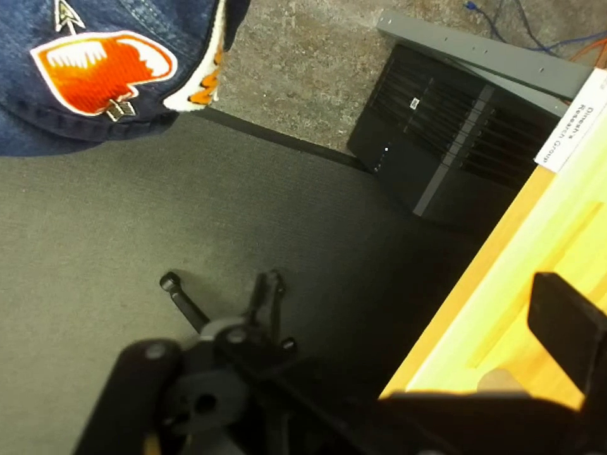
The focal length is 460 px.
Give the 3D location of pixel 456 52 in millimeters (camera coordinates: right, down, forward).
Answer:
(314, -361, 950)

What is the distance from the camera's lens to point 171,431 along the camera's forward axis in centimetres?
10.8

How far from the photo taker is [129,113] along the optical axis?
31.8cm

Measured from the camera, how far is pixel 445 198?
1.070m

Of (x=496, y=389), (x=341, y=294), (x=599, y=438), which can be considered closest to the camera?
(x=599, y=438)

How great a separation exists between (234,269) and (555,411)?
58.50 inches

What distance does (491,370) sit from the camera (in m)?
0.872

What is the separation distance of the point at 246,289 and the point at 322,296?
289mm

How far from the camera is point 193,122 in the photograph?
1275 millimetres

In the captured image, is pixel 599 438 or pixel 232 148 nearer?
pixel 599 438

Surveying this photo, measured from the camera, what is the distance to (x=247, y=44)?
3.989 feet

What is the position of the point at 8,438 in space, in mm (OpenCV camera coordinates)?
(-1027, 738, 1641)

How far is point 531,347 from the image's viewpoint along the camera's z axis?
869 millimetres

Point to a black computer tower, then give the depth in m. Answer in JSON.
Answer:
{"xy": [432, 120], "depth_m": 1.105}

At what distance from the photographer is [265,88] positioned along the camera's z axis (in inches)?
50.80

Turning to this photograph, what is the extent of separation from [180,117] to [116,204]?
311 millimetres

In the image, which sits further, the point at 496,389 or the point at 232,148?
the point at 232,148

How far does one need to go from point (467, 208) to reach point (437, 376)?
17.46 inches
